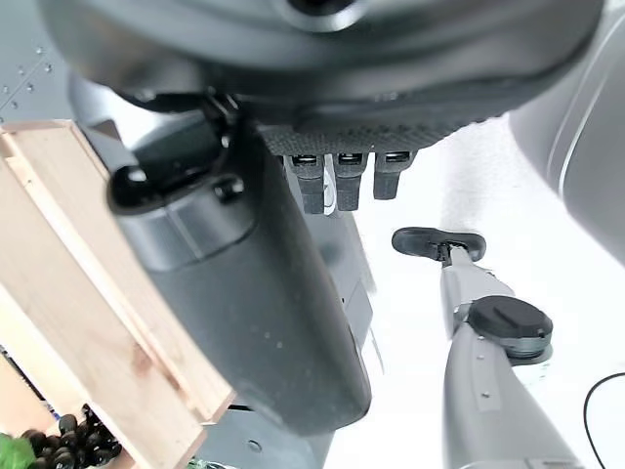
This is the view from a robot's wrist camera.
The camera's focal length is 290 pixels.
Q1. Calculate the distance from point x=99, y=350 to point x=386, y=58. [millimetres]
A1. About 342 mm apart.

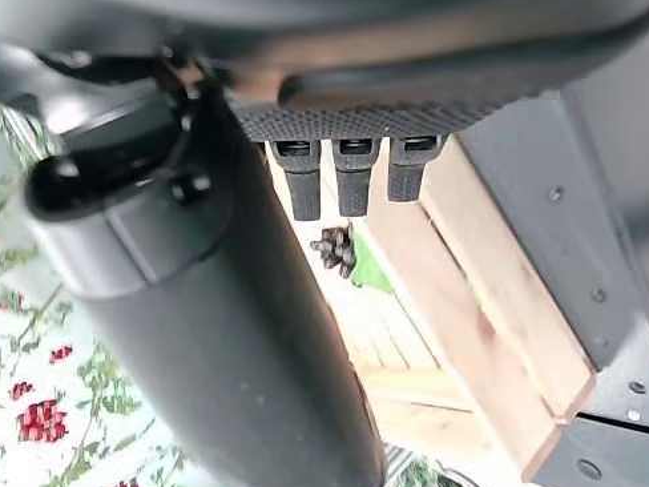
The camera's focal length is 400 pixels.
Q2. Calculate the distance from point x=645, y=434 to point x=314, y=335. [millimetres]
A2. About 432 mm apart.

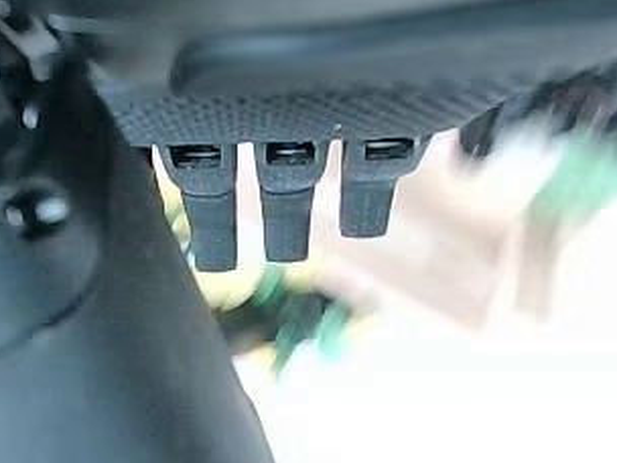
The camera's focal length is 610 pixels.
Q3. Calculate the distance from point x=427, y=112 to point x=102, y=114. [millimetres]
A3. About 42 mm apart.

